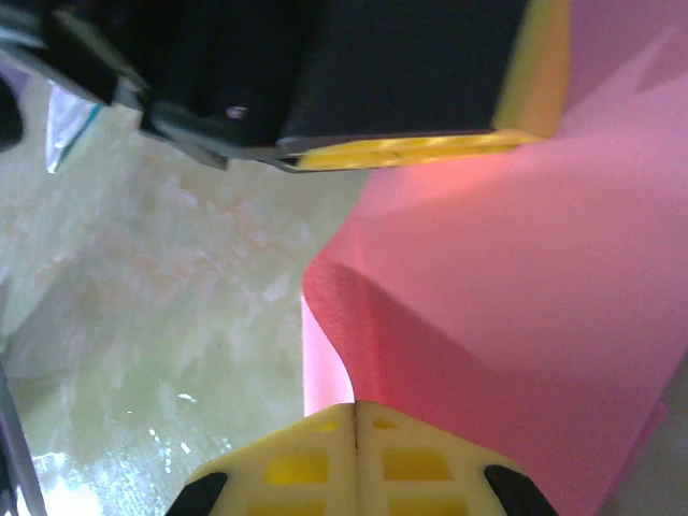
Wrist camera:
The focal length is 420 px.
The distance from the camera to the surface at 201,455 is 167 mm.
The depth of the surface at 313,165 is 104 mm.
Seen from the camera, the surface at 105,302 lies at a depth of 241 mm.
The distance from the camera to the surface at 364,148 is 78 mm.
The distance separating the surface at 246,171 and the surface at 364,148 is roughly 121 mm.
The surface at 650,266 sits 93 mm from the camera.
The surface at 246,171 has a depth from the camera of 187 mm.
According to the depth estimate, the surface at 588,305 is 98 mm from the camera.
